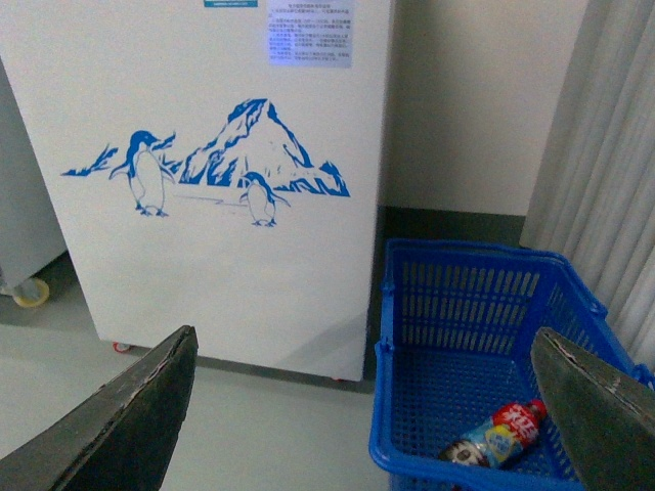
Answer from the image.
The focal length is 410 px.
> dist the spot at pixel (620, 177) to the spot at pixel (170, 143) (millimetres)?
693 mm
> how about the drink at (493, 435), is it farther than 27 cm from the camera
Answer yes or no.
yes
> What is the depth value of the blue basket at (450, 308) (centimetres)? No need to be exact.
81 cm
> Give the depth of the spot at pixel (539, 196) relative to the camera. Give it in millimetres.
922 mm
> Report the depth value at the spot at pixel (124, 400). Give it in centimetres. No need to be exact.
7 cm
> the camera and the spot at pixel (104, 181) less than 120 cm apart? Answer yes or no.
yes
